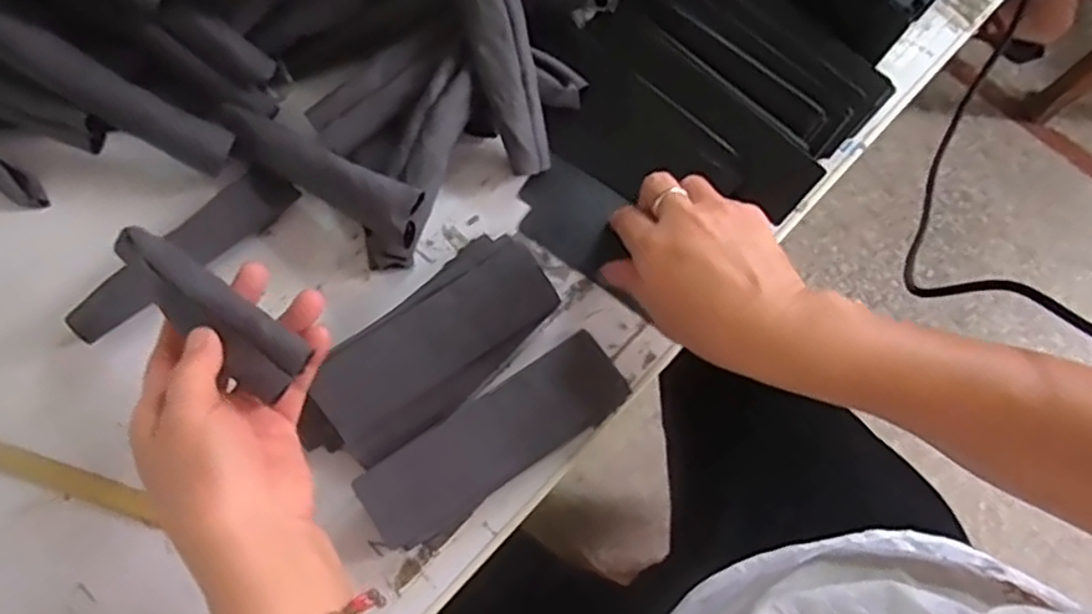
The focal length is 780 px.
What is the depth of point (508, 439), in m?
0.449
